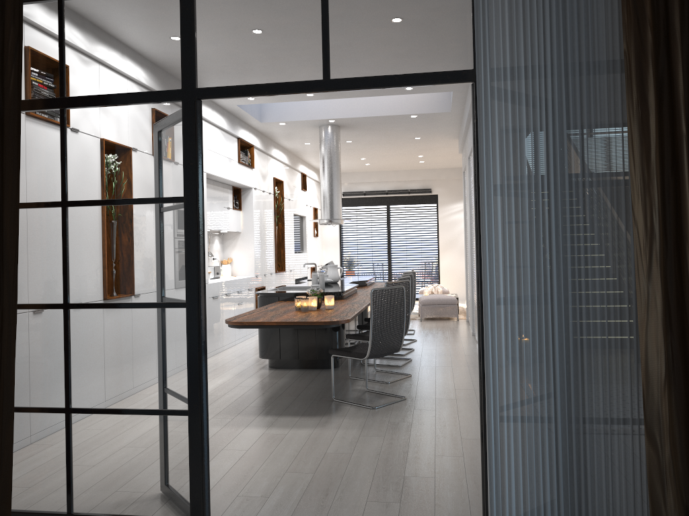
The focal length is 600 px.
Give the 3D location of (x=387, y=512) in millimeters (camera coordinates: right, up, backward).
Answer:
(218, -1383, -3044)

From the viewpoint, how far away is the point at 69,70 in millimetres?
3003

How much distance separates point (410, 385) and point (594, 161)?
3.92 meters

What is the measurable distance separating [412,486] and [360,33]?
2.45 meters

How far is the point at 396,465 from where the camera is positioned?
3.70m

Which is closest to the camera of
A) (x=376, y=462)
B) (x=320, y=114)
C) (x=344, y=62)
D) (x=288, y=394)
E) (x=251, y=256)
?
(x=344, y=62)

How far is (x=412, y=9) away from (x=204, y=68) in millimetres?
1029

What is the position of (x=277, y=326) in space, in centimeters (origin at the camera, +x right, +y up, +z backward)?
(-53, -67, -475)

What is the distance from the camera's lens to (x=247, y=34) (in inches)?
113

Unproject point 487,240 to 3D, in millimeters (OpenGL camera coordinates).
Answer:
(579, 9, -2418)

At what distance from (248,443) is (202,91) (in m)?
2.52

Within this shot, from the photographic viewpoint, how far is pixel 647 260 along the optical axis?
2.20m

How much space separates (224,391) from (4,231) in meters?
3.52

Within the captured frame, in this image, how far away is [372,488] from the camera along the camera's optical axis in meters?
3.36

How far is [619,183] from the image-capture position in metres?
2.36

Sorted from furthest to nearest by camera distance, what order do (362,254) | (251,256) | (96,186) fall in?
1. (362,254)
2. (251,256)
3. (96,186)

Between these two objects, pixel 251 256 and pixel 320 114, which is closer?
pixel 320 114

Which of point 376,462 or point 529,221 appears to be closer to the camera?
point 529,221

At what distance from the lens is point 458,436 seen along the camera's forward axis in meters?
4.25

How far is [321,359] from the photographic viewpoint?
676 cm

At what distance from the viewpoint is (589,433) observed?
2.34 metres

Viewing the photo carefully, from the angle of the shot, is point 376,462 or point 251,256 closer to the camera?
point 376,462

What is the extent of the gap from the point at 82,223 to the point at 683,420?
9.14 ft
